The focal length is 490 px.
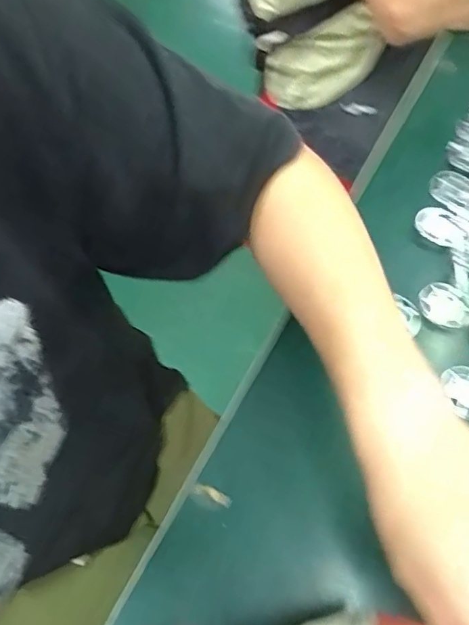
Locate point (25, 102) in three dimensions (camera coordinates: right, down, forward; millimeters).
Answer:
(-86, -87, 240)

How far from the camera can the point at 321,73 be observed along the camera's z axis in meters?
0.851

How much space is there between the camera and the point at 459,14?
0.591 m

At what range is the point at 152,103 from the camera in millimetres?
282

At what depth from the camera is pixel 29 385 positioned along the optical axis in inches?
14.30

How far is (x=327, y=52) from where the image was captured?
835 millimetres

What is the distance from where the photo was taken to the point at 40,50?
237 millimetres

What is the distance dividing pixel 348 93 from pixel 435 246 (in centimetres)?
49.6

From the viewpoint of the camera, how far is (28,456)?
1.287 ft

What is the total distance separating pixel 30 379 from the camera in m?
0.359

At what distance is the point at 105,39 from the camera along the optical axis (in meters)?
0.261

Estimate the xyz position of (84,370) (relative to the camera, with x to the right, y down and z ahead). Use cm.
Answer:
(-11.6, 5.2, 41.3)

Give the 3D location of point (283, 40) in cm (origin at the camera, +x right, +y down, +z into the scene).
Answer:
(9.3, -43.4, 85.5)
